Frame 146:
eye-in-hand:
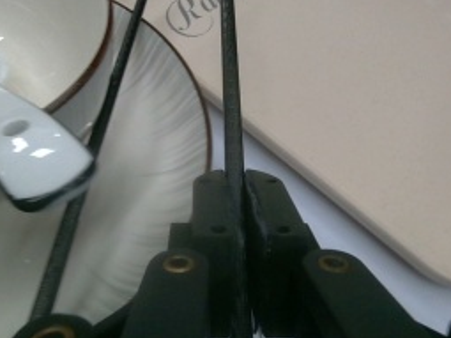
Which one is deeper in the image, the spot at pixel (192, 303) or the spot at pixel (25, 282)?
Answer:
The spot at pixel (25, 282).
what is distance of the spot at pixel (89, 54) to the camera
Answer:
Roughly 5.0 in.
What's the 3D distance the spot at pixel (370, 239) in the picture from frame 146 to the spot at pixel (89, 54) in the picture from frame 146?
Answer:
Roughly 5.9 in.
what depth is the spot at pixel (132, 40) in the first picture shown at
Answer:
Roughly 7.2 in.
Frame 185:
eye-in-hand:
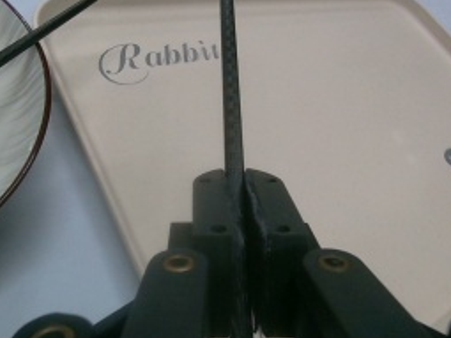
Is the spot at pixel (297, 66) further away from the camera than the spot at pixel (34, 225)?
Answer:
Yes.
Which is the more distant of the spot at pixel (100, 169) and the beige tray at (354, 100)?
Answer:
The beige tray at (354, 100).
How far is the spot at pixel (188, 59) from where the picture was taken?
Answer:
Roughly 9.7 in.
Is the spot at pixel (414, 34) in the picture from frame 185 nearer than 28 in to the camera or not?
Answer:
Yes.
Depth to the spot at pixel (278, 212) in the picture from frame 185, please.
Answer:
Roughly 3.3 in.
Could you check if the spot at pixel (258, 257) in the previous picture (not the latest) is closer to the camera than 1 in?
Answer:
No.
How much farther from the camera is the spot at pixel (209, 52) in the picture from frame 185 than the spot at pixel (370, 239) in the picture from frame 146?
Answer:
2.8 in.
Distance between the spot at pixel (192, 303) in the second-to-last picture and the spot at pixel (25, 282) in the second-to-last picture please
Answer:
Roughly 4.0 in.
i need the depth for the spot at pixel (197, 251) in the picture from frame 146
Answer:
Roughly 3.0 in.
